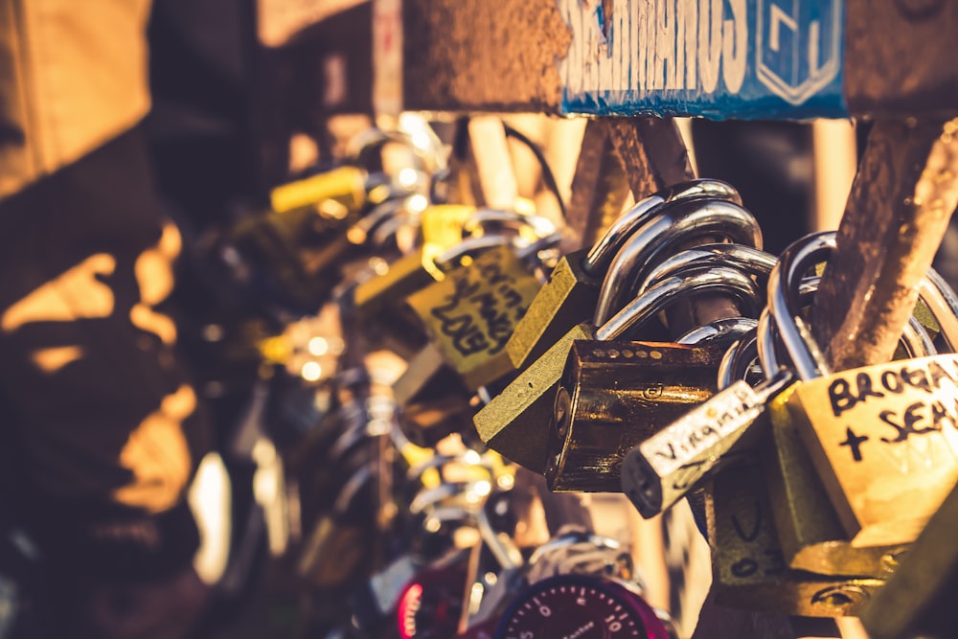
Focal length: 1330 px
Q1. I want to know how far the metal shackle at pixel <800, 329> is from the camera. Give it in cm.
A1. ~27.7 cm

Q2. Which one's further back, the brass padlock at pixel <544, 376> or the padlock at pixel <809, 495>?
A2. the brass padlock

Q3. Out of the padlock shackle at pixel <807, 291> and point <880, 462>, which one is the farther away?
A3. the padlock shackle at pixel <807, 291>

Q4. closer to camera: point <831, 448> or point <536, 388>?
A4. point <831, 448>

